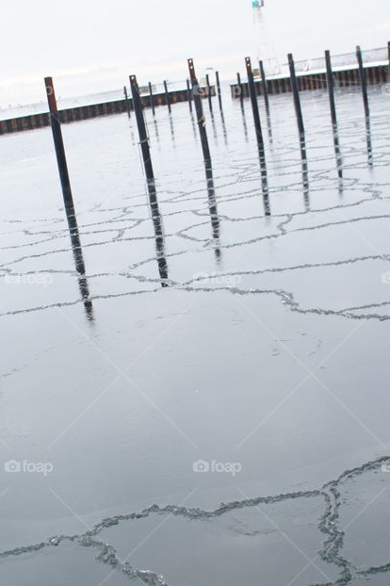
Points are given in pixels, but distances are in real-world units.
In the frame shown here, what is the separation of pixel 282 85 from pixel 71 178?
135ft

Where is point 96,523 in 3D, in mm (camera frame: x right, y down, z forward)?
(-336, 786, 3258)

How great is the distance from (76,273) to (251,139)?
13.8 meters

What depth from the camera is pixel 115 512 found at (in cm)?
332

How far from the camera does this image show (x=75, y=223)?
10.8 metres

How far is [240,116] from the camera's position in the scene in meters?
35.9

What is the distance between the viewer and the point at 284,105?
37277 mm

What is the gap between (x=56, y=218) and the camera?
11.7m

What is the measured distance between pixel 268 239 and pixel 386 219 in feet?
3.16

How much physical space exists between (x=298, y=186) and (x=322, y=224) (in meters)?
2.98

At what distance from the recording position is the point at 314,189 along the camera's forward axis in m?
10.6

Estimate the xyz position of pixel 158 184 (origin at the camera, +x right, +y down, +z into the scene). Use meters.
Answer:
(-0.52, -1.51, 13.98)

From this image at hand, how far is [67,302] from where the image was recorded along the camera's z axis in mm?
6796

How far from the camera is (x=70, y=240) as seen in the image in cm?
965

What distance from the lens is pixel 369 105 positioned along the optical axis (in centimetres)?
2569

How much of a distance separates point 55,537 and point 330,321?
2.50m

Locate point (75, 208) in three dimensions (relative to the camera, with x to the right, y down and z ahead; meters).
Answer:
(-1.49, -1.04, 12.26)
